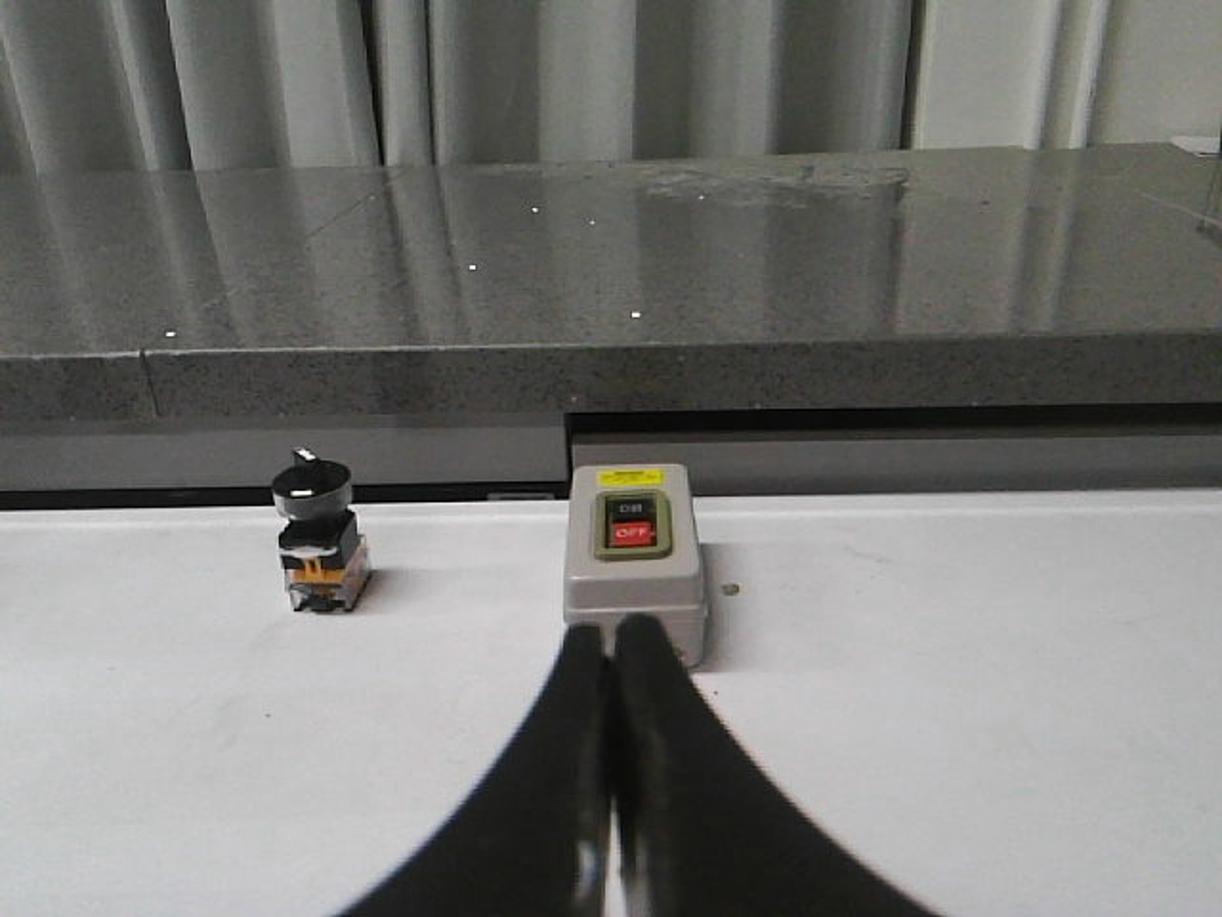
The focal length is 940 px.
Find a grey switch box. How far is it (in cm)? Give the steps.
Position in the image: (634, 545)
Edges: (566, 565), (701, 565)
Size in the image = 701 - 566 = 135 px
True size: about 5.6 cm
Depth = focal length * true size / size in the image = 940 * 5.6 / 135 = 39.0 cm
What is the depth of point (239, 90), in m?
1.06
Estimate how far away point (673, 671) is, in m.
0.10
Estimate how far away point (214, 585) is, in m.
0.47
